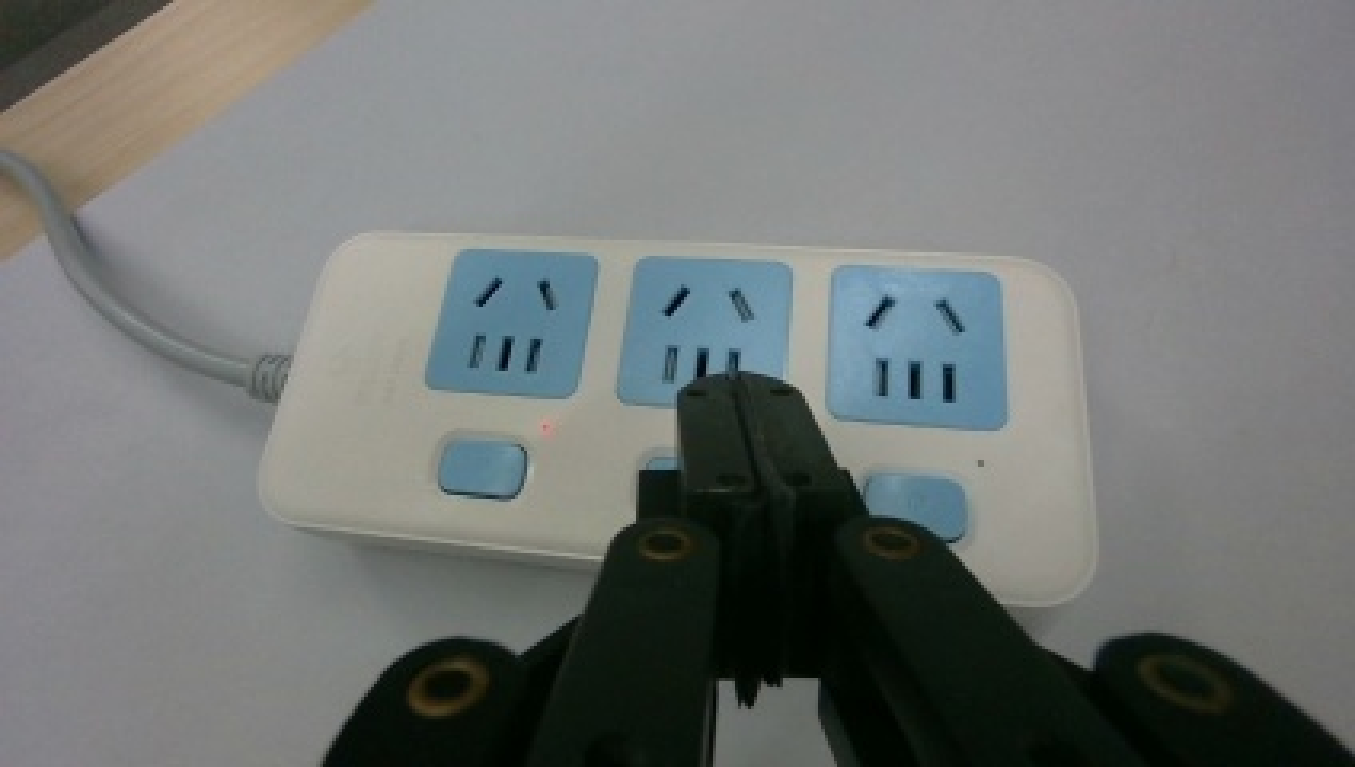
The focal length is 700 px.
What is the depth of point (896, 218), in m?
0.185
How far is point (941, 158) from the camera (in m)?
0.190
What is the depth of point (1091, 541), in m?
0.123
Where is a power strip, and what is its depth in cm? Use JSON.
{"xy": [500, 353], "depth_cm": 14.9}
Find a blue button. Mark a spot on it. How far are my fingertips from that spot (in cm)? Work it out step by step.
Where the fingertips would meet: pixel (736, 430), depth ≈ 11.4 cm
Blue button: pixel (480, 471), depth ≈ 14.0 cm
Ahead = object depth - fingertip depth = 14.0 - 11.4 = 2.6 cm
Right of the fingertips ≈ -4.9 cm
Down from the fingertips ≈ 1.0 cm
Straight-line distance = √(ahead² + right² + down²) = √(2.6² + (-4.9)² + 1.0²) = 5.6 cm
